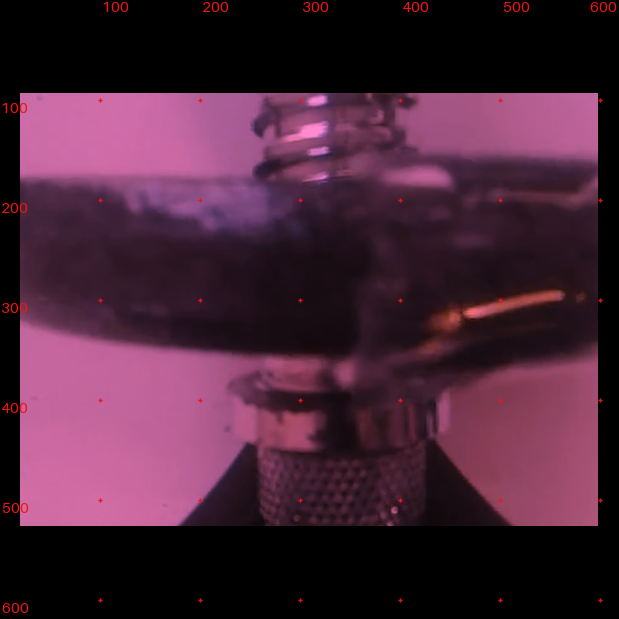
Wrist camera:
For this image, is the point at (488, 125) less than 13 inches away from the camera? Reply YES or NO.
YES.
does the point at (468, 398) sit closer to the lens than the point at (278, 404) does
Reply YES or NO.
NO.
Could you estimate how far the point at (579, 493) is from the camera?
I'd say 5.8 inches.
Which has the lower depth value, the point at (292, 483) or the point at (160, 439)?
It's the point at (292, 483).
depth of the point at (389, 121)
Around 3.3 inches.
